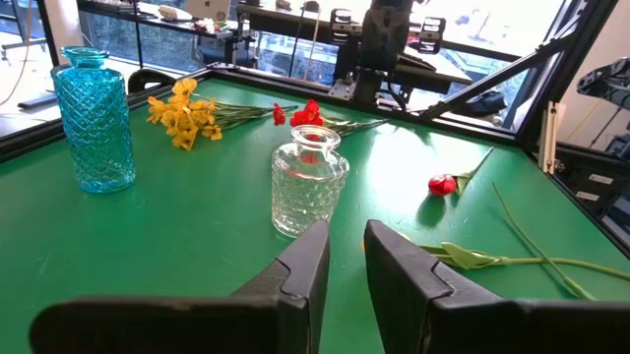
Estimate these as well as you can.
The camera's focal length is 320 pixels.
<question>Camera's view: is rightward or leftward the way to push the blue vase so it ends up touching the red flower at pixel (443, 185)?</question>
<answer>rightward</answer>
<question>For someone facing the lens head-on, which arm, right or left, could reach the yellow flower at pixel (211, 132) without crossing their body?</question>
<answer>right</answer>
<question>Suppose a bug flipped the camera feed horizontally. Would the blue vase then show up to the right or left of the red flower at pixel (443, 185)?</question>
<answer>right</answer>
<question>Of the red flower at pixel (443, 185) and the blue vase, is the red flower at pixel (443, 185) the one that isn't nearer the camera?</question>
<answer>yes</answer>
